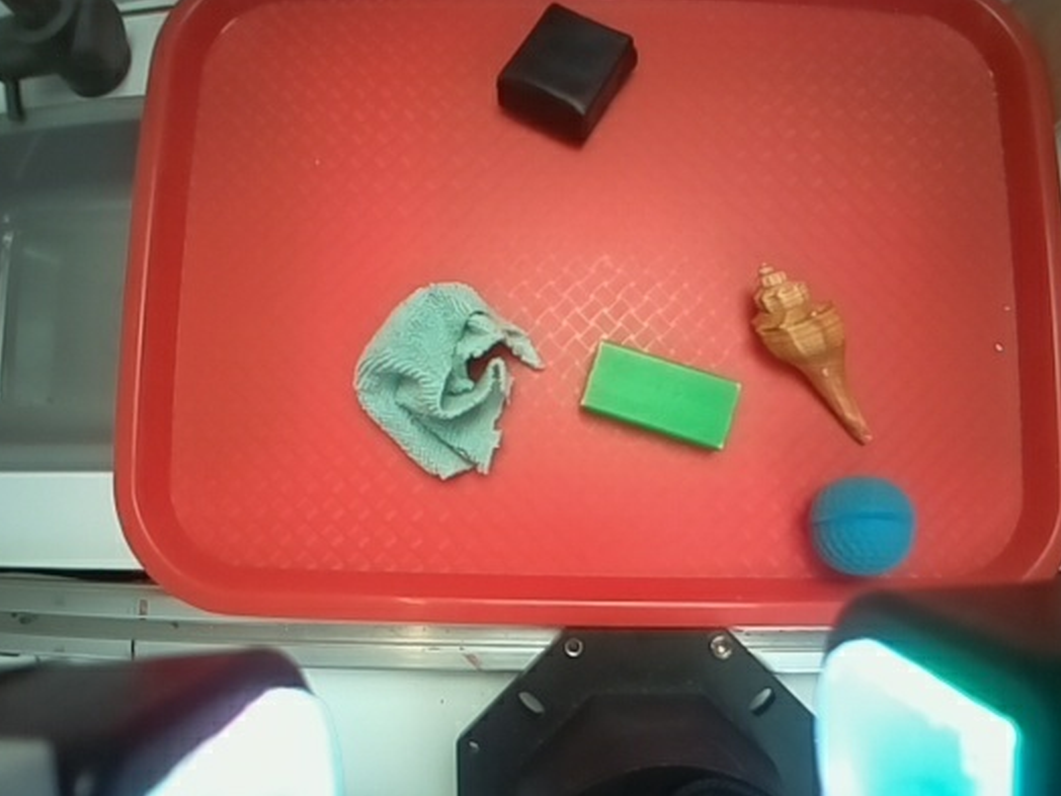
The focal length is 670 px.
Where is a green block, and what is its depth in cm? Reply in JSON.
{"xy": [661, 393], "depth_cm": 27.3}
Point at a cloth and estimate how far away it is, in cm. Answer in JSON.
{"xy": [442, 377], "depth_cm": 25.6}
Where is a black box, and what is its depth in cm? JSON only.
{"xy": [567, 67], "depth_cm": 27.5}
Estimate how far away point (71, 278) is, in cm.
29.0
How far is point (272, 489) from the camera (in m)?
0.284
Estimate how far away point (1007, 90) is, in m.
0.297
